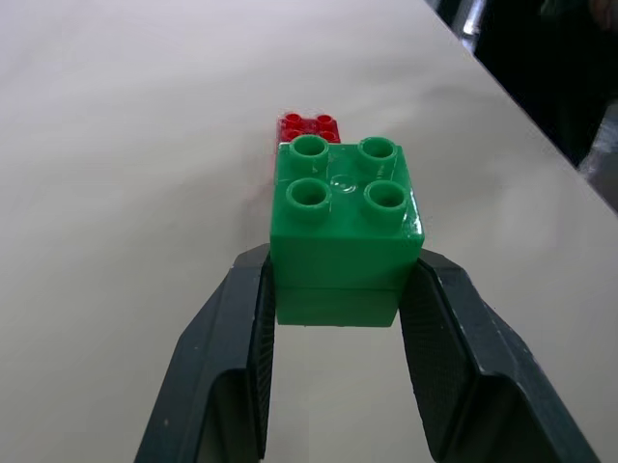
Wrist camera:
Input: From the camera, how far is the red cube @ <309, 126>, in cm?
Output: 21 cm
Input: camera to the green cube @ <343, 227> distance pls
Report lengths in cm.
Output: 8 cm
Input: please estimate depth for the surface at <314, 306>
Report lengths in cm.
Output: 10 cm
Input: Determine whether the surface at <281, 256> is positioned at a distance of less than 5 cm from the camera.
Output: No
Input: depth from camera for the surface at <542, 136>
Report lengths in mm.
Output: 270 mm
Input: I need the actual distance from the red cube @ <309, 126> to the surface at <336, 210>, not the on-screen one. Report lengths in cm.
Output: 14 cm
